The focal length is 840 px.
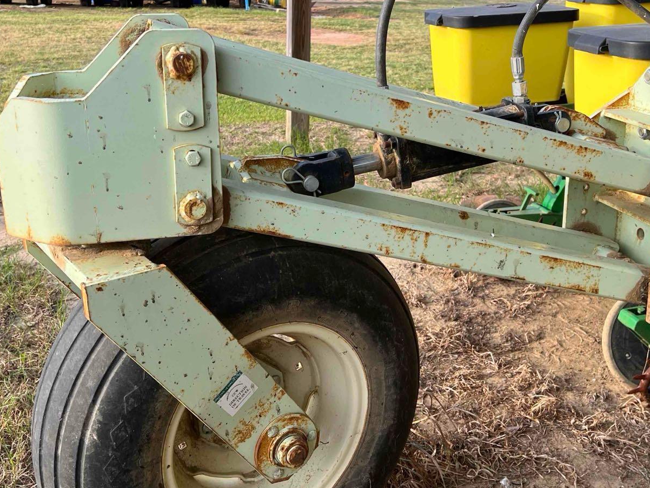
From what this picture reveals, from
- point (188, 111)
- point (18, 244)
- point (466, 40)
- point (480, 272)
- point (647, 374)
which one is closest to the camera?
point (188, 111)

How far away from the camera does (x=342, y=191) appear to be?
2.07 m

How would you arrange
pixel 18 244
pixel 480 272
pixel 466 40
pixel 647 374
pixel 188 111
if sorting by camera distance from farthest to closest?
1. pixel 18 244
2. pixel 466 40
3. pixel 647 374
4. pixel 480 272
5. pixel 188 111

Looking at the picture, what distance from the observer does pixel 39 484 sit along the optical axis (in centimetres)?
181

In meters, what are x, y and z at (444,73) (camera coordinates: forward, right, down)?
(3.34, 0.48, -0.68)

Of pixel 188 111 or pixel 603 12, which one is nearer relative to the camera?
pixel 188 111

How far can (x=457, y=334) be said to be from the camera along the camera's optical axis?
128 inches

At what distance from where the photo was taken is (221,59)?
1.63 m

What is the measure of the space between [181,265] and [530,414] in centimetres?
150

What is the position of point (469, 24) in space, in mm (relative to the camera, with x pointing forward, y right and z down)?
(3090, 531, -809)

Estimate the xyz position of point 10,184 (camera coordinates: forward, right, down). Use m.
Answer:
(1.62, -0.60, -0.11)

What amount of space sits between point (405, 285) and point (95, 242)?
2.23m

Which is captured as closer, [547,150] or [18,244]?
[547,150]

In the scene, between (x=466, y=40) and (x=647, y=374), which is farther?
(x=466, y=40)

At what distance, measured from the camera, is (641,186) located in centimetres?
194

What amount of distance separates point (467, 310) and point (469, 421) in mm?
883

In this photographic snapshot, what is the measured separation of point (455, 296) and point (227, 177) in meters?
1.99

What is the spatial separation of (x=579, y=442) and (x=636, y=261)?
0.75m

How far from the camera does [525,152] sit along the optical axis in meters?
1.84

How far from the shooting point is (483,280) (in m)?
3.77

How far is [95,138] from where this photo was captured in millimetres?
1543

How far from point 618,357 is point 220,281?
1.73m

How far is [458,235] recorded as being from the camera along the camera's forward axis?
71.9 inches
